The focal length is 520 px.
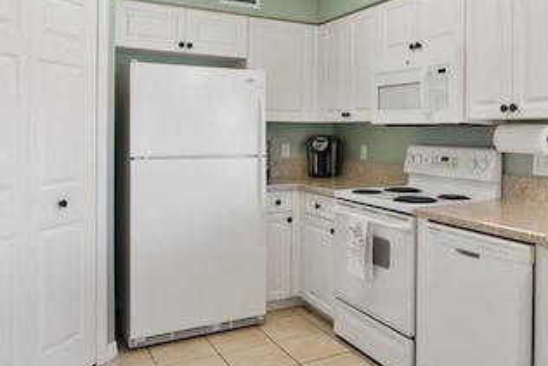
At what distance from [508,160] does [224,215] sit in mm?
1724

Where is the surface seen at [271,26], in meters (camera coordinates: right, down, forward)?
(0.00, -1.18, 3.88)

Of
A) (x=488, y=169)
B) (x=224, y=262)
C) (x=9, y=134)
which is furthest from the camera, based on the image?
(x=224, y=262)

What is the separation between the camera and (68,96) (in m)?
2.64

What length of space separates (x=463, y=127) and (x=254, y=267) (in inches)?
63.1

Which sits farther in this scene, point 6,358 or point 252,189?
point 252,189

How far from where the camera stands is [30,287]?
2540mm

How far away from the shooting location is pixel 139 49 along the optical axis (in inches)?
141

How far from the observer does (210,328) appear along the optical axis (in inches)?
132

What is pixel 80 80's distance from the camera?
2710mm

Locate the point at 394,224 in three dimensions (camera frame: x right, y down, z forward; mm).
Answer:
(621, 209, 2585)

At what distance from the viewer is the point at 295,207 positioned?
369 centimetres

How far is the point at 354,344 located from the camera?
9.88ft

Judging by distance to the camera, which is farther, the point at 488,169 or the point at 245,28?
the point at 245,28

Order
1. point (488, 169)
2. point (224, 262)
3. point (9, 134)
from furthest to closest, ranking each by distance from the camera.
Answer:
point (224, 262) → point (488, 169) → point (9, 134)

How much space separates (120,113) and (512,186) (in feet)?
7.91

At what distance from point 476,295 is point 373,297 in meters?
0.80

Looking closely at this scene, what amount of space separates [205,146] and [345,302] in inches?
49.7

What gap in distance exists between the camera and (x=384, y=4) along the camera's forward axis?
3.29 meters

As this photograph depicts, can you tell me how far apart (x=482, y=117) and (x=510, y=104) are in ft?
0.61

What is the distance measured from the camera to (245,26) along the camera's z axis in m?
3.78

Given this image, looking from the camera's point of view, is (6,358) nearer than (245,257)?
Yes

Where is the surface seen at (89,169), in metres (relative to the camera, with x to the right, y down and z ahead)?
(-0.93, -0.08, 2.80)
